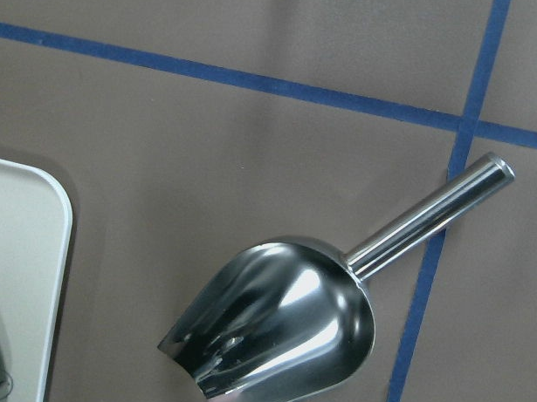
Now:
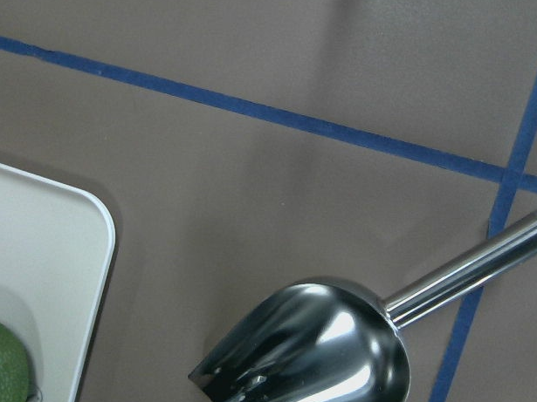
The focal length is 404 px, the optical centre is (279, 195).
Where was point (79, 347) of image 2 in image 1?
[45, 329]
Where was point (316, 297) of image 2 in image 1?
[280, 256]
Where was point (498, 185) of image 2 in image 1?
[454, 134]
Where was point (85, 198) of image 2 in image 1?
[36, 175]
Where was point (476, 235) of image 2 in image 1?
[435, 185]
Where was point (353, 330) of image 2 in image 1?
[319, 287]
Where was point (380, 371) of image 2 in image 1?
[347, 324]
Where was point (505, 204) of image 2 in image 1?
[462, 152]
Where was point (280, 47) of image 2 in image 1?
[229, 4]
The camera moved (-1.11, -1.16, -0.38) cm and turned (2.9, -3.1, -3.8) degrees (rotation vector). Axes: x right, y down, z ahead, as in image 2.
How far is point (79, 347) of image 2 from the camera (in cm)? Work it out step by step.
Same point in image 1: (45, 329)
Lens distortion: small
Without the rotation = (45, 329) rotated by (-2.9, 3.1, 3.8) degrees = (61, 333)
Shift in x = 61 - 79 = -18 px
Pixels from centre = 61 - 279 = -218 px
Depth = (focal length * move right - pixels from centre * move ahead) / shift = (404 * (-1.11) - (-218) * (-0.38)) / (-18) = (-448.44 - 82.84) / (-18) = -531.28 / (-18) = 29.5 cm
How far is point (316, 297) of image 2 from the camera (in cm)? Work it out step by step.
Same point in image 1: (280, 256)
Lens distortion: small
Without the rotation = (280, 256) rotated by (-2.9, 3.1, 3.8) degrees = (297, 278)
Shift in x = 297 - 316 = -19 px
Pixels from centre = 297 - 279 = 18 px
Depth = (focal length * move right - pixels from centre * move ahead) / shift = (404 * (-1.11) - 18 * (-0.38)) / (-19) = (-448.44 - (-6.84)) / (-19) = -441.6 / (-19) = 23.2 cm
